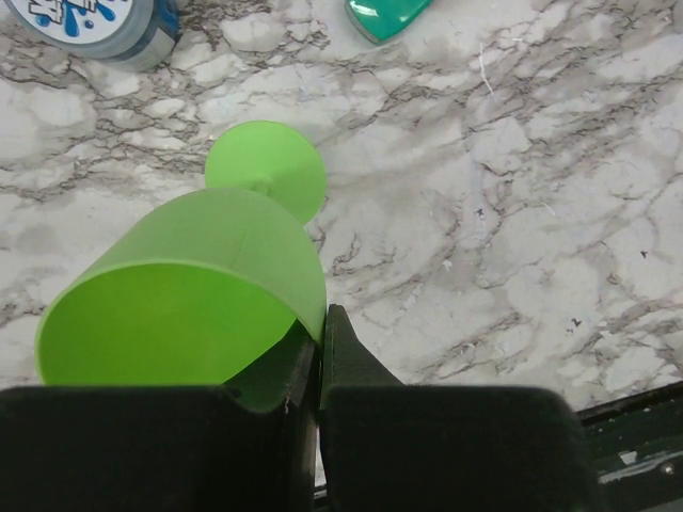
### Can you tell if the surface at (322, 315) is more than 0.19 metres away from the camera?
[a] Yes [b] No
[b] No

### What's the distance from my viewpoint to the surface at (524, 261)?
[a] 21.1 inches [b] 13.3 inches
[b] 13.3 inches

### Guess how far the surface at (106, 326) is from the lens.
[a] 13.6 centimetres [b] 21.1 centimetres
[a] 13.6 centimetres

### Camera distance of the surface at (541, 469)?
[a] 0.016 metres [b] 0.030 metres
[b] 0.030 metres

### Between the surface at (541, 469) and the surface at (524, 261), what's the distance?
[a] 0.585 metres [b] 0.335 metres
[b] 0.335 metres

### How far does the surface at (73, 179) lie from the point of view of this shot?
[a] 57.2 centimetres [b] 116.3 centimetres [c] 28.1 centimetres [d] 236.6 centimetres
[c] 28.1 centimetres

